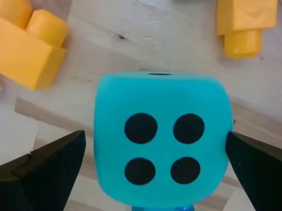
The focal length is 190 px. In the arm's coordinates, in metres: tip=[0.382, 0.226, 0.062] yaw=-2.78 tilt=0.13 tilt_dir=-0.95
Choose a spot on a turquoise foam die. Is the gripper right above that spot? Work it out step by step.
Turquoise foam die: pixel (159, 138)
Where the gripper would land: (157, 138)
Gap right in the picture ≈ 0.000 m
Gap up in the picture ≈ 0.003 m
Picture right, in the arm's axes = (cos(yaw), sin(yaw)) = (cos(-2.78), sin(-2.78)) = (-0.935, -0.354)
Picture up, in the arm's axes = (-sin(yaw), cos(yaw)) = (0.354, -0.935)
Move = gap right × picture right + gap up × picture up = 0.000 × (-0.935, -0.354) + 0.003 × (0.354, -0.935) = (0.001, -0.003) m
Target = tip + move = (0.382, 0.226) + (0.001, -0.003) = (0.383, 0.223) m
Distance to move = √(0.001² + (-0.003)²) = 0.003 m
Lined up (within 0.02 m)? 0.003 < 0.02, so yes
